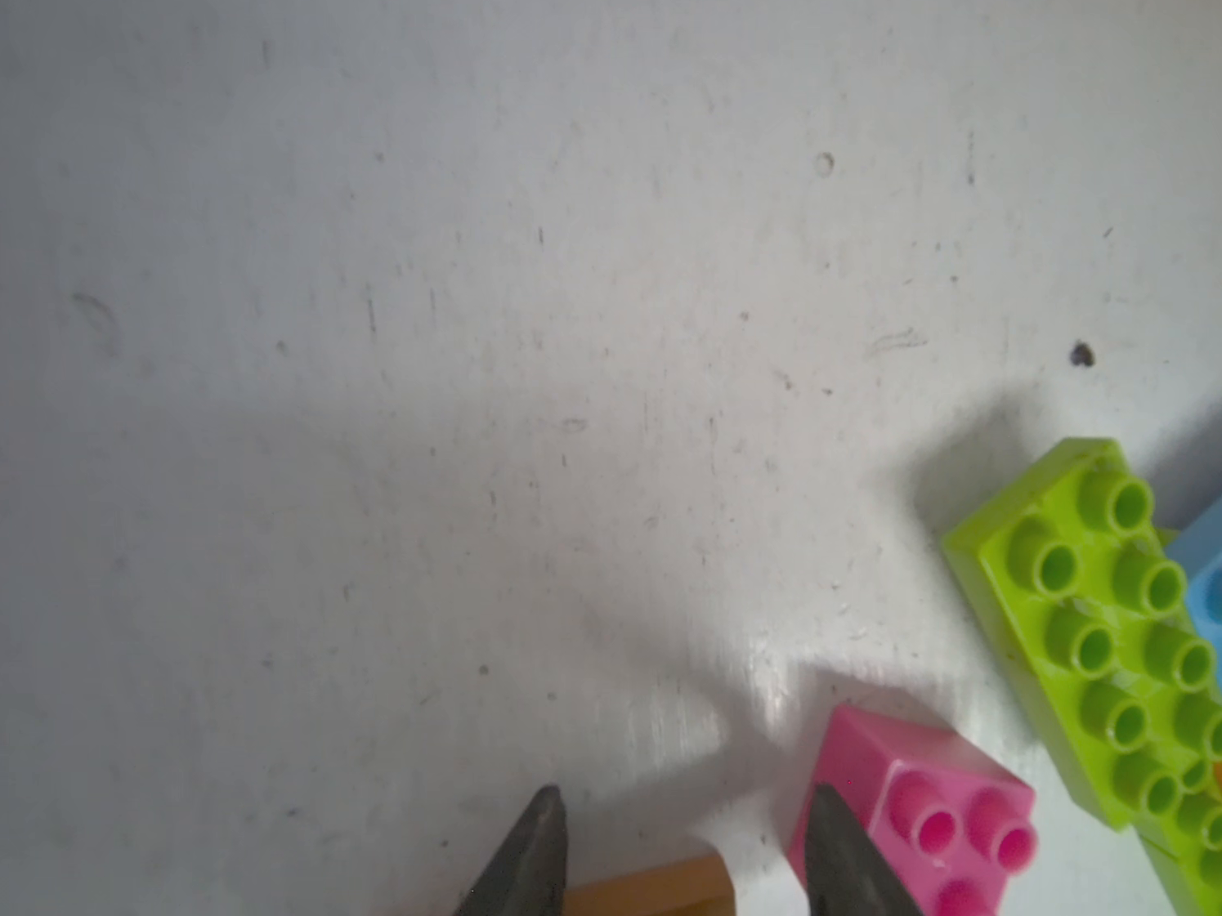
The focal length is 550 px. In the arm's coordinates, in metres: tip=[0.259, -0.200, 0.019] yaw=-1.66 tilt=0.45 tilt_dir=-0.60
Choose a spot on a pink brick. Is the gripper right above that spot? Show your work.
Pink brick: at (929, 819)
Spot straight below the gripper: (646, 780)
Offset right in the picture ≈ 0.045 m
Offset up in the picture ≈ -0.003 m
Picture right, in the arm's axes = (cos(yaw), sin(yaw)) = (cos(-1.66), sin(-1.66)) = (-0.089, -0.996)
Picture up, in the arm's axes = (-sin(yaw), cos(yaw)) = (0.996, -0.089)
Move = offset right × picture right + offset up × picture up = 0.045 × (-0.089, -0.996) + (-0.003) × (0.996, -0.089) = (-0.007, -0.045) m
New position = tip + move = (0.259, -0.200) + (-0.007, -0.045) = (0.252, -0.245) m
Length of the move = √((-0.007)² + (-0.045)²) = 0.046 m
Lined up (within 0.02 m)? 0.046 ≥ 0.02, so no
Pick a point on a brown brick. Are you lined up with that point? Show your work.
Brown brick: at (646, 905)
Spot straight below the gripper: (646, 780)
Offset right in the picture ≈ -0.002 m
Offset up in the picture ≈ -0.016 m
Picture right, in the arm's axes = (cos(yaw), sin(yaw)) = (cos(-1.66), sin(-1.66)) = (-0.089, -0.996)
Picture up, in the arm's axes = (-sin(yaw), cos(yaw)) = (0.996, -0.089)
Move = offset right × picture right + offset up × picture up = -0.002 × (-0.089, -0.996) + (-0.016) × (0.996, -0.089) = (-0.016, 0.003) m
New position = tip + move = (0.259, -0.200) + (-0.016, 0.003) = (0.243, -0.197) m
Length of the move = √((-0.016)² + 0.003²) = 0.016 m
Lined up (within 0.02 m)? 0.016 < 0.02, so yes
